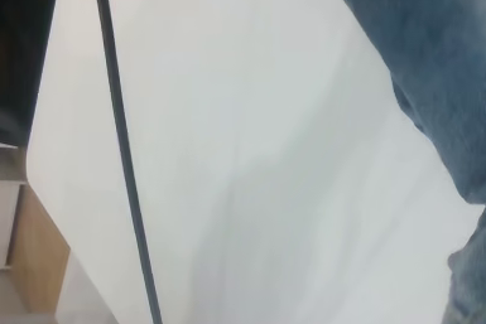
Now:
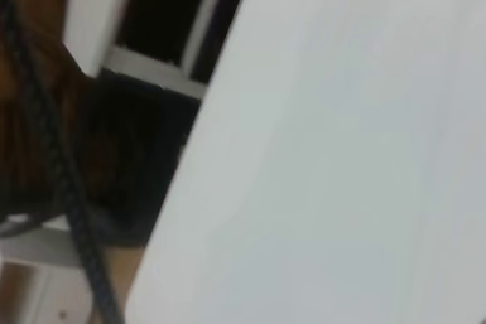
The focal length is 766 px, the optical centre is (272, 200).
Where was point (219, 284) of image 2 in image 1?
[97, 120]
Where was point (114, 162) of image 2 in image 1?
[5, 59]
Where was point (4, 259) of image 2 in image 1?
out of view
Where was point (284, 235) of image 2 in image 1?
[139, 66]
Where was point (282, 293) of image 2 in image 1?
[143, 112]
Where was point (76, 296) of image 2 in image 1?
out of view
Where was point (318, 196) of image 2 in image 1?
[159, 29]
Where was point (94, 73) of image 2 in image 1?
out of view
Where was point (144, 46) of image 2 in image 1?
out of view
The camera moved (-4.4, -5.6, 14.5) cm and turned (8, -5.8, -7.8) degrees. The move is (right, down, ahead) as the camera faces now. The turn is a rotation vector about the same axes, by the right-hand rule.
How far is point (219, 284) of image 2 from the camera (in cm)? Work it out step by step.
Same point in image 1: (97, 120)
Lens distortion: small
Without the rotation = (97, 120) rotated by (-8, 5.8, 7.8) degrees = (183, 210)
Parallax in y = 210 - 284 = -74 px
Pixels from centre = 210 - 200 = 10 px
Depth = (focal length * move down - pixels from centre * move ahead) / parallax = (766 * (-5.6) - 10 * 14.5) / (-74) = (-4289.6 - 145) / (-74) = -4434.6 / (-74) = 59.9 cm
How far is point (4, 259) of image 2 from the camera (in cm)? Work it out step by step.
Same point in image 1: out of view, so can't triangulate
Estimated depth ≈ 328.1 cm
